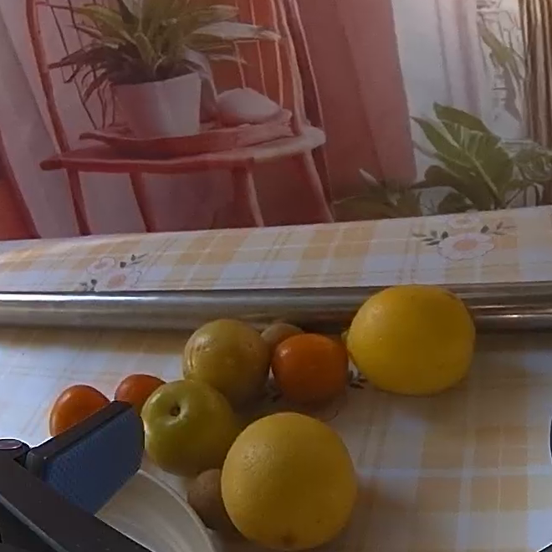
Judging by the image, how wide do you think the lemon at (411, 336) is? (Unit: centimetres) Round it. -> 6
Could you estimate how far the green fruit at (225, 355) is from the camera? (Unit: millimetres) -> 309
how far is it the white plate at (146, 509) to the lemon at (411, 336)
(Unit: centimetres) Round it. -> 15
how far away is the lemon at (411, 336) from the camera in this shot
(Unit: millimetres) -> 288
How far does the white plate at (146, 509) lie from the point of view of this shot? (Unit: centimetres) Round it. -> 25
